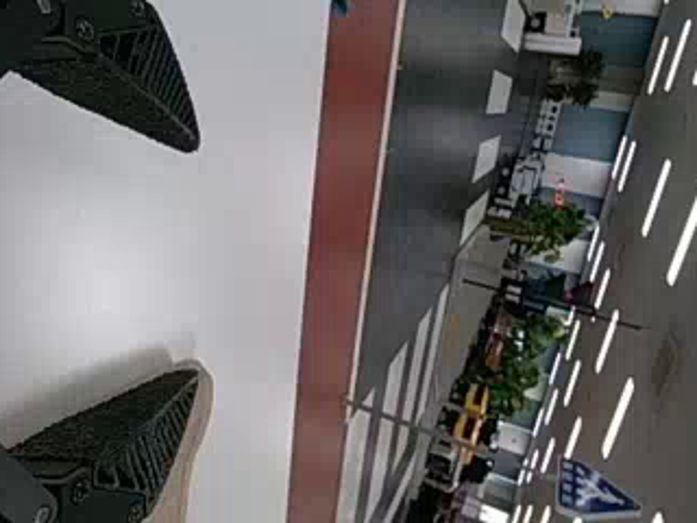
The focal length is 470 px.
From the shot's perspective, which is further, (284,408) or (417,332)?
(417,332)

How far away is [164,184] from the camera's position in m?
0.33

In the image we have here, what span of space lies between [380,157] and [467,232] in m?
4.13

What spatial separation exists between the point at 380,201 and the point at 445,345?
4.69 m

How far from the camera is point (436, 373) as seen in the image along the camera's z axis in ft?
24.26

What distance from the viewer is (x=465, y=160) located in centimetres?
560.8

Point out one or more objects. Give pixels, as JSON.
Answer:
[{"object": "towel", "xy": [201, 434]}]

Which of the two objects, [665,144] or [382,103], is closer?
[382,103]

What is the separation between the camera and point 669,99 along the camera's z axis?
324.66 inches

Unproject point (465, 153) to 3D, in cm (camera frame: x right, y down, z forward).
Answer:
(139.2, -128.3, 551.7)

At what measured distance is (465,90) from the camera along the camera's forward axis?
4.75 meters

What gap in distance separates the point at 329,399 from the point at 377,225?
50.98 inches

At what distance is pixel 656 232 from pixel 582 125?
706.8cm

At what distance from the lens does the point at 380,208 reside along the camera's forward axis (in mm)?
3357

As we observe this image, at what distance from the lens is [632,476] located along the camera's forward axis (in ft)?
16.82

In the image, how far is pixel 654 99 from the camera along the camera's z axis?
9.63 m

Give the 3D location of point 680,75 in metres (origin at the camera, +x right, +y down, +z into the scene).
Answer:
(5.947, -3.341, 7.952)
